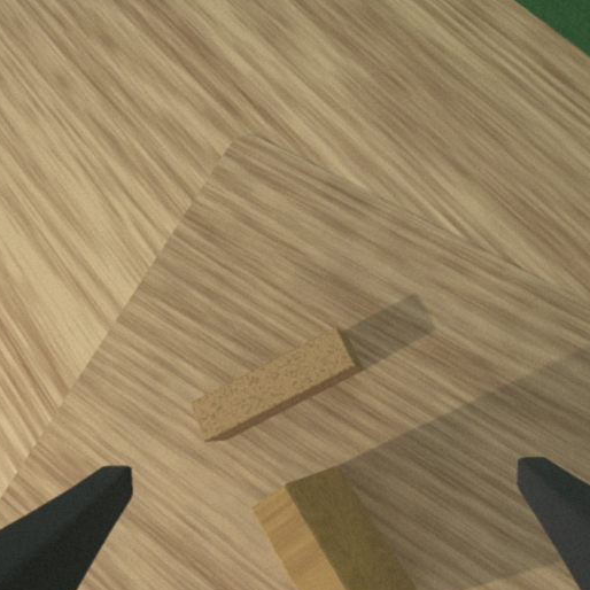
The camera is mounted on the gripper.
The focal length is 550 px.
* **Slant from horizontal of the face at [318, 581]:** 0°
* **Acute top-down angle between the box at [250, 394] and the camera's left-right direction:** 24°
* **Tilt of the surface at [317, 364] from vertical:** 90°
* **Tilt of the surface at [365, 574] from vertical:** 0°
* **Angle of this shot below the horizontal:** 69°
